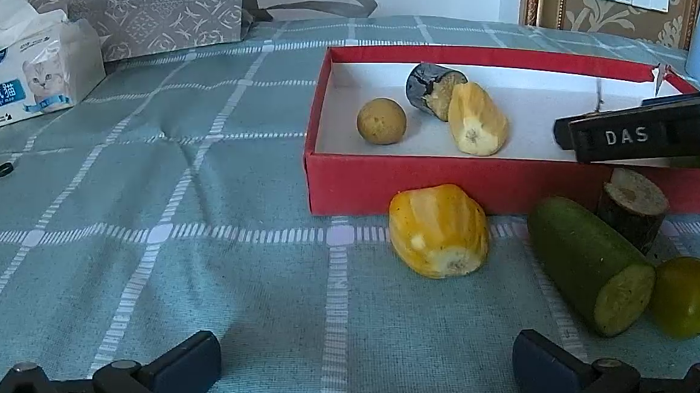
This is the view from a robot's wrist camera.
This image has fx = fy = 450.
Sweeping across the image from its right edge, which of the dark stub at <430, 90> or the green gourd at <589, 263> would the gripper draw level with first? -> the green gourd
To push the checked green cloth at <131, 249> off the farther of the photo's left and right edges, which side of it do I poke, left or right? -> left
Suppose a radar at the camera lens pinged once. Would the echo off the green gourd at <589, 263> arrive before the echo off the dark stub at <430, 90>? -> yes
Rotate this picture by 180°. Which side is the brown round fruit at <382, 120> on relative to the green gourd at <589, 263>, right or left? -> right
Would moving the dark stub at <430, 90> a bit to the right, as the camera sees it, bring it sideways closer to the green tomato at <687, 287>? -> yes
